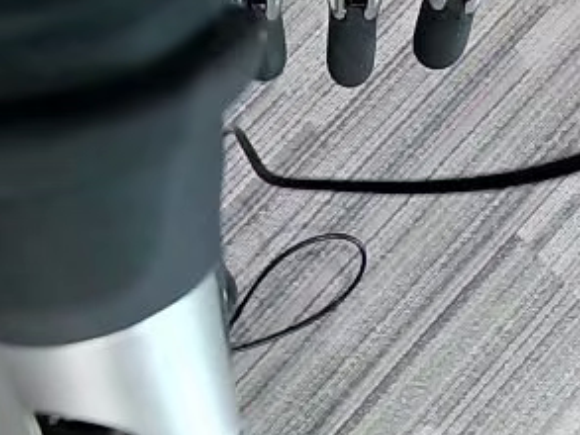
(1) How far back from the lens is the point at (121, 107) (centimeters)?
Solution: 7.1 cm
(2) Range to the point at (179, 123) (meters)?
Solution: 0.075 m
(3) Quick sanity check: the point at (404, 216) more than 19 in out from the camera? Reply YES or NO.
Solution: YES
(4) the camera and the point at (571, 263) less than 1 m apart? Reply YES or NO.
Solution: YES
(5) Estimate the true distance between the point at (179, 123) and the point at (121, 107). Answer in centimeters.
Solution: 0.7 cm
